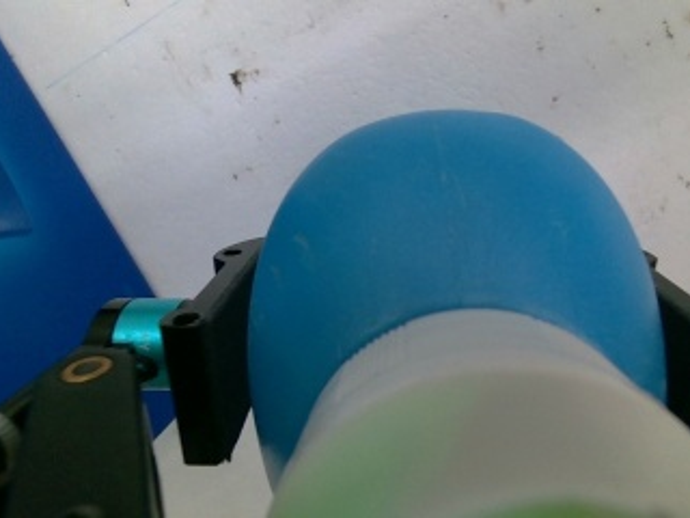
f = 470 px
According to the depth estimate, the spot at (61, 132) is 22.6 cm from the camera.
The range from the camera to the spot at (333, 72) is 20.7 cm.
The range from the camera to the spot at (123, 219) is 23.0 cm.
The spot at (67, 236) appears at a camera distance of 20.0 cm.
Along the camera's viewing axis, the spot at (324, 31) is 20.5 cm out.
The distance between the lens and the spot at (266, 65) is 21.0 cm.
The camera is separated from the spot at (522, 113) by 20.0 cm.
